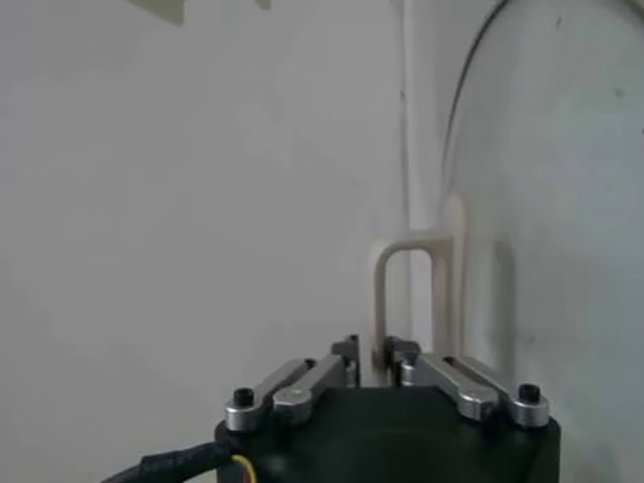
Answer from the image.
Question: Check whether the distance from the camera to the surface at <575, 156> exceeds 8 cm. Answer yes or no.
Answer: Yes

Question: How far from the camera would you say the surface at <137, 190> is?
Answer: Approx. 60.1 cm

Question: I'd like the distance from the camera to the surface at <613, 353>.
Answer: Approx. 14.3 cm

